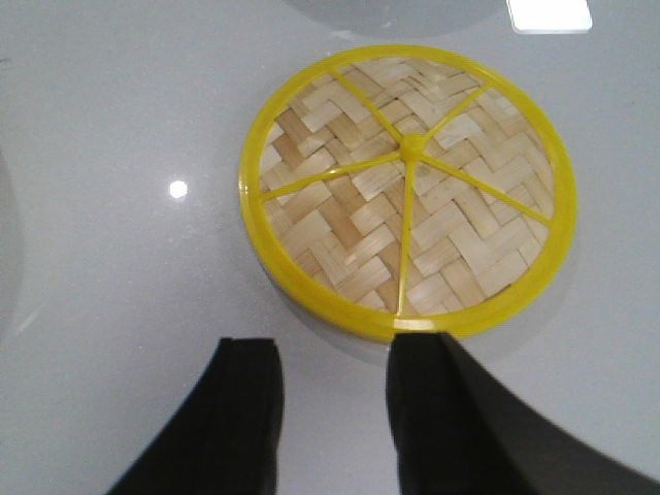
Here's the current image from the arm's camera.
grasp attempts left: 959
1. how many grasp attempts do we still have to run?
There are 959 grasp attempts left.
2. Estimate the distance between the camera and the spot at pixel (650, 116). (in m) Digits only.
0.376
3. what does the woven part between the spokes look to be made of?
It looks like flat strips of bamboo or a similar plant material.
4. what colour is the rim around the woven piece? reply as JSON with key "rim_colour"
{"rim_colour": "yellow"}
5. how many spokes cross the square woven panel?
Five, but it's round, not square.
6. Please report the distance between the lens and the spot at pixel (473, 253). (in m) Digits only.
0.297
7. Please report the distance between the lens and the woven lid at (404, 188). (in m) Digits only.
0.305
